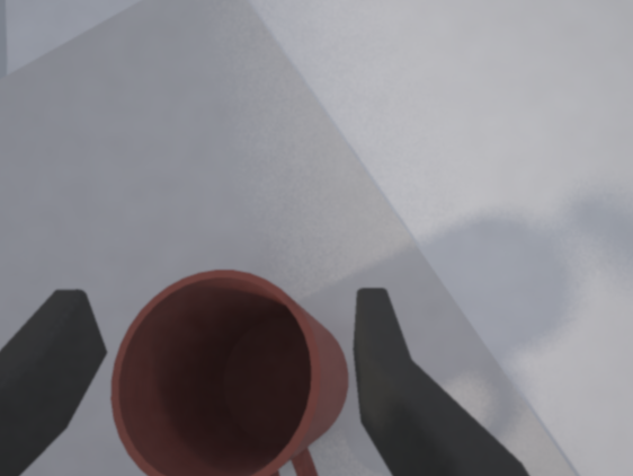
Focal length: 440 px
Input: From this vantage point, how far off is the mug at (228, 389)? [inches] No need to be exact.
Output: It's roughly 10 inches from the lens.
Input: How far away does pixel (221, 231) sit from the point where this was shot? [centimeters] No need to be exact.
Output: The depth is 28 centimeters.
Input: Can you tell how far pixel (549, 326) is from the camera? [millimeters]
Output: Approximately 237 millimeters.
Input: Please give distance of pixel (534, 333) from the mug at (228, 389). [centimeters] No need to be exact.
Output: It's about 17 centimeters.
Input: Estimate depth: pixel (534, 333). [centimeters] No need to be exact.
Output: 24 centimeters, roughly.
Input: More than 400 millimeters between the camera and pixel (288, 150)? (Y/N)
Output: N
